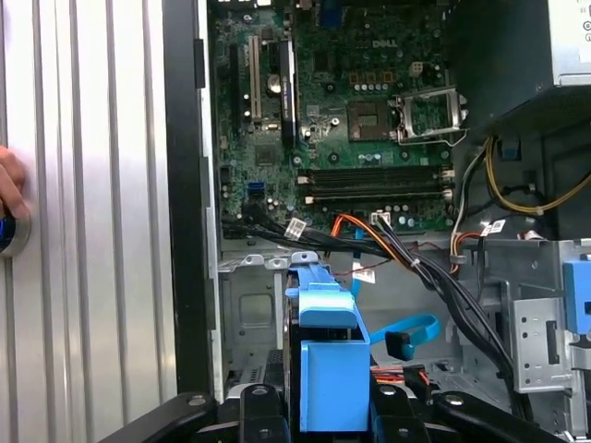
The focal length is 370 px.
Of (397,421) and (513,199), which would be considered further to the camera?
(513,199)

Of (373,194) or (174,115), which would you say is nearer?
(174,115)

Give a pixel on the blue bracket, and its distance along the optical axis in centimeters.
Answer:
(328, 370), 10.9 centimeters

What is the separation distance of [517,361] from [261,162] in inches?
10.92

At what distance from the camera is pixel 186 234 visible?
222 mm

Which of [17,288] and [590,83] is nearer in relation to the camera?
[590,83]

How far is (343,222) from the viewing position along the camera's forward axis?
0.355 m

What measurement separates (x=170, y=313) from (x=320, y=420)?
32.2cm

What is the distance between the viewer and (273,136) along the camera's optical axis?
38.4cm

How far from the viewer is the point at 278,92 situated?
37.5cm

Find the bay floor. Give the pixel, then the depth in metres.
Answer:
[247, 315], 0.391 metres

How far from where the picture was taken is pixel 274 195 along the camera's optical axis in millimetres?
381

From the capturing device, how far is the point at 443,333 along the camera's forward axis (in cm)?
39.7

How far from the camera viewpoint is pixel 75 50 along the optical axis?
0.401 metres

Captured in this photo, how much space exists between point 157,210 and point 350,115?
0.757 feet

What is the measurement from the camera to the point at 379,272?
15.72 inches

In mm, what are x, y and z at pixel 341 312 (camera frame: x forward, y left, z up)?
(113, -15, -27)

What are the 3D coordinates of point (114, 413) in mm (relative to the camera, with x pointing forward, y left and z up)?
(389, 193, -201)

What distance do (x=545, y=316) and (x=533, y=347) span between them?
0.022 m
